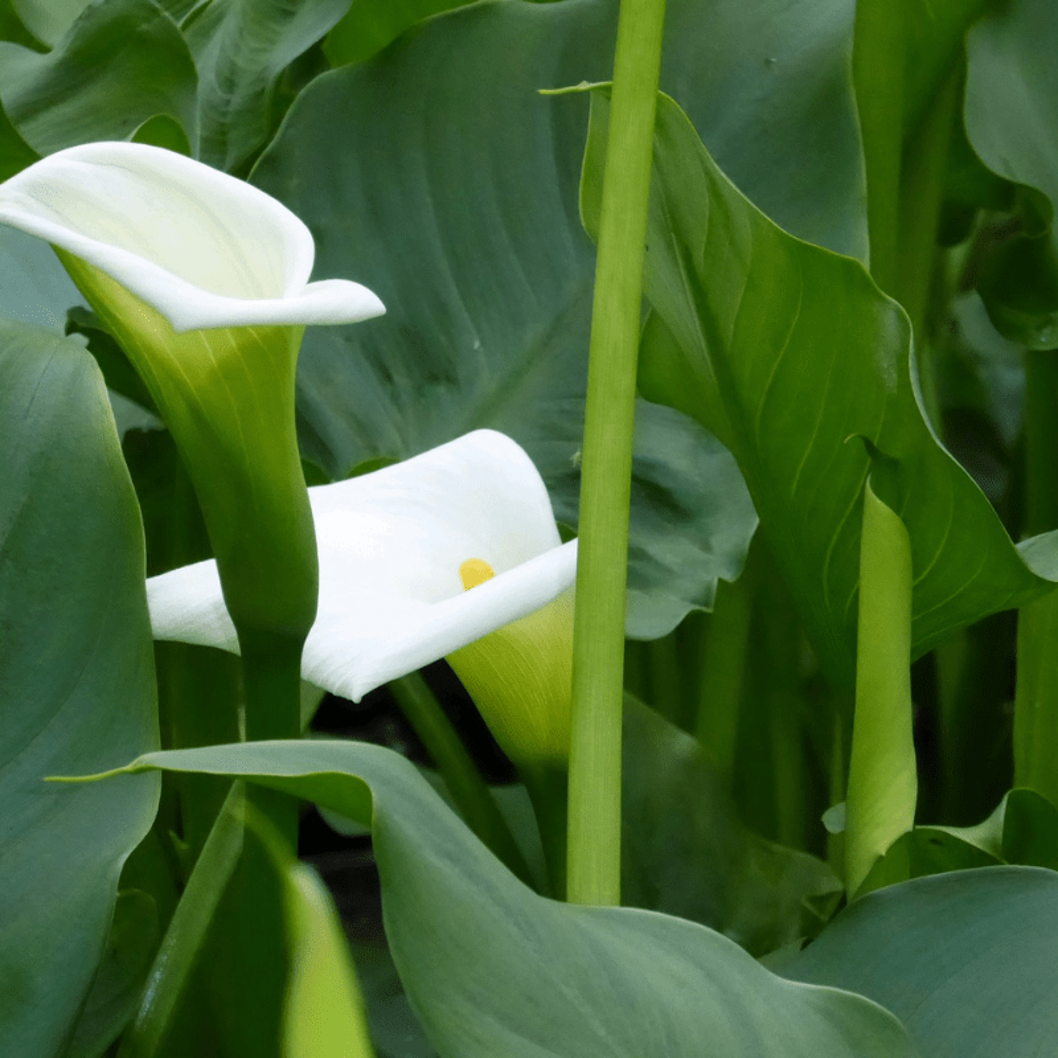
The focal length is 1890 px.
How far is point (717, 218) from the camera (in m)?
0.479
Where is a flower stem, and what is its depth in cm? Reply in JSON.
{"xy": [458, 770], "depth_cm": 69.5}
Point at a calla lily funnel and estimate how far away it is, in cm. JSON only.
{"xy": [405, 565], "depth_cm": 52.1}
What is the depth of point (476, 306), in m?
0.672
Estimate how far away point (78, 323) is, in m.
0.713
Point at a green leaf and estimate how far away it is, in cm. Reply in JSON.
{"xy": [806, 401], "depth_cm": 50.5}
